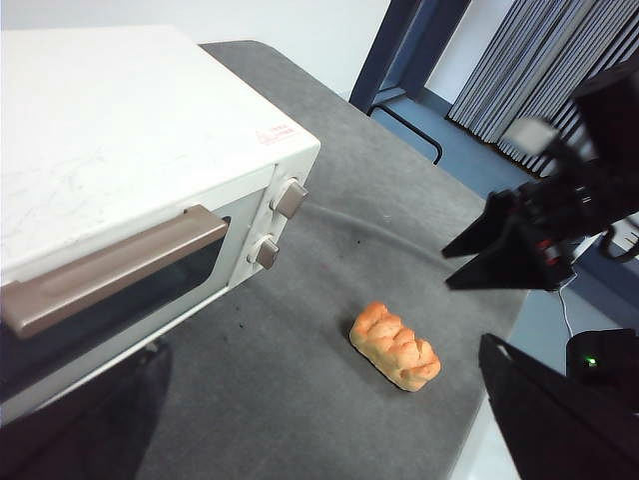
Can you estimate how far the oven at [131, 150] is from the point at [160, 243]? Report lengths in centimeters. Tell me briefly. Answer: Estimated: 7.3 centimeters.
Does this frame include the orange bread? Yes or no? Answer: Yes
